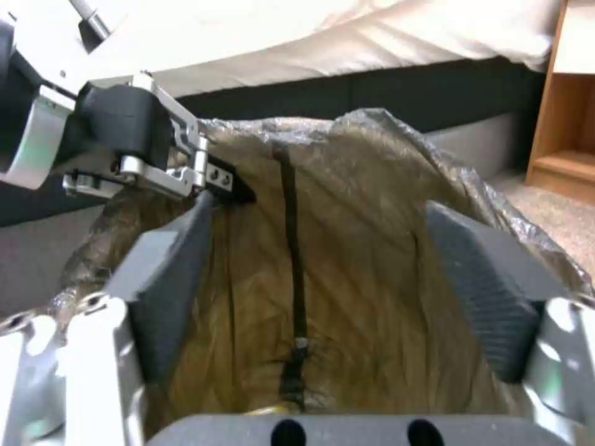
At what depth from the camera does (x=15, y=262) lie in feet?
1.613

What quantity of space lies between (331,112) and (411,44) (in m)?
0.206

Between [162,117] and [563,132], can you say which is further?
[563,132]

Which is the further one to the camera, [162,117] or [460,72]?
[460,72]

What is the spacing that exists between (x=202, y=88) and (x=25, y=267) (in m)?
0.376

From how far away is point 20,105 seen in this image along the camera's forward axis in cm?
15.4

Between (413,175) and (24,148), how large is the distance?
228 mm

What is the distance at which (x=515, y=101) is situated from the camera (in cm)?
95.2

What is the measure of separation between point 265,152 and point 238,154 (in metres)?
0.021

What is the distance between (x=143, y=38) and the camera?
0.415 metres

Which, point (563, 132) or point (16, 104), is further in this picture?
point (563, 132)

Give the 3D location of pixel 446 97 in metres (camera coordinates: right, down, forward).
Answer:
(0.397, -0.253, 0.813)

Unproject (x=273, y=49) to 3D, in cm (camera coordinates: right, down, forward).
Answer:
(-4.6, -22.3, 52.0)

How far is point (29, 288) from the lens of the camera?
1.683 feet

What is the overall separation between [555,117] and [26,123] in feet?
4.158

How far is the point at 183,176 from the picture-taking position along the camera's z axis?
200 mm

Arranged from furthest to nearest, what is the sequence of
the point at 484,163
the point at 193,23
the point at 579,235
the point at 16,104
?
the point at 484,163 > the point at 579,235 > the point at 193,23 > the point at 16,104

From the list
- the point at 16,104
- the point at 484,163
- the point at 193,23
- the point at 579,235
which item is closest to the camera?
the point at 16,104

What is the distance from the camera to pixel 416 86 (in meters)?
0.753

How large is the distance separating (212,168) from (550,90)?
109.7cm

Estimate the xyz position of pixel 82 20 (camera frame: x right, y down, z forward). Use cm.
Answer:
(-28.0, -19.5, 38.3)

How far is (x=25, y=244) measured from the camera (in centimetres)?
49.0

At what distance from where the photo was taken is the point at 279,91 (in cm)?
60.0
